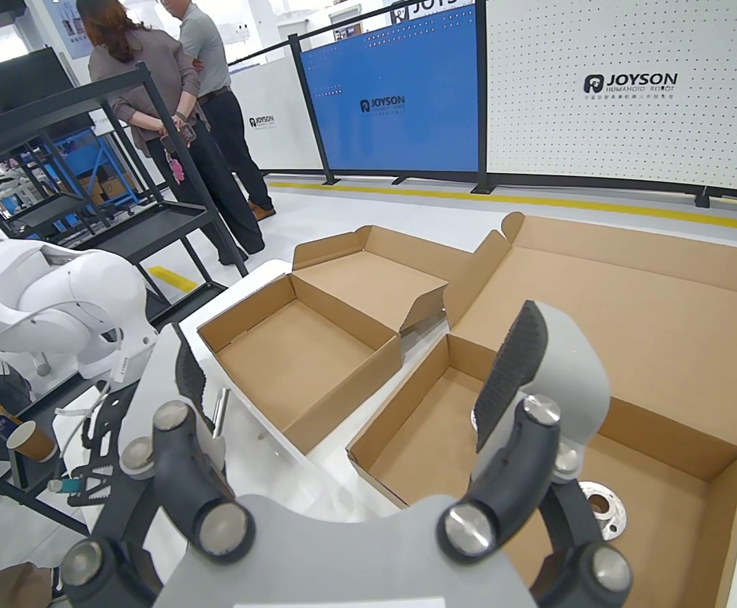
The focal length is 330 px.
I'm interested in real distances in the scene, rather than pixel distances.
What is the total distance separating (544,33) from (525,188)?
2.704ft

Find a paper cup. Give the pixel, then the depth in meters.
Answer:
(30, 443), 0.648 meters

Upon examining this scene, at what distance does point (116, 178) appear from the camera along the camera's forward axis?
2.230 metres

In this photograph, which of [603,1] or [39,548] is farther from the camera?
[603,1]

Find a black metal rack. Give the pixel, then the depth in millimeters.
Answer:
(150, 234), 741 millimeters

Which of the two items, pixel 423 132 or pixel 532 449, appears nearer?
pixel 532 449

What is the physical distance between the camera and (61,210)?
1.190m

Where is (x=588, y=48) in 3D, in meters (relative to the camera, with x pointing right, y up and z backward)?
(1.049, 1.207, -1.438)

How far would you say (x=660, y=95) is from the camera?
1383 mm

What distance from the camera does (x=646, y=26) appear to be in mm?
1278

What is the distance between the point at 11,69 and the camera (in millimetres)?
1813

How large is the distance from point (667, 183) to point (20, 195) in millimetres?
3761

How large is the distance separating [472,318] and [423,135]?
2.035 metres

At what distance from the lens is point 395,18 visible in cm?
181.4

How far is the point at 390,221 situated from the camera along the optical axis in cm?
201.5

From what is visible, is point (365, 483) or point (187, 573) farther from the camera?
point (365, 483)

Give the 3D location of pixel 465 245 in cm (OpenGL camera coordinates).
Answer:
(47.0, 28.2, -163.0)

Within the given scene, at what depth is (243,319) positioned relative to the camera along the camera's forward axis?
2.072 feet

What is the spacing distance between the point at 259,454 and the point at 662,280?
1.900ft
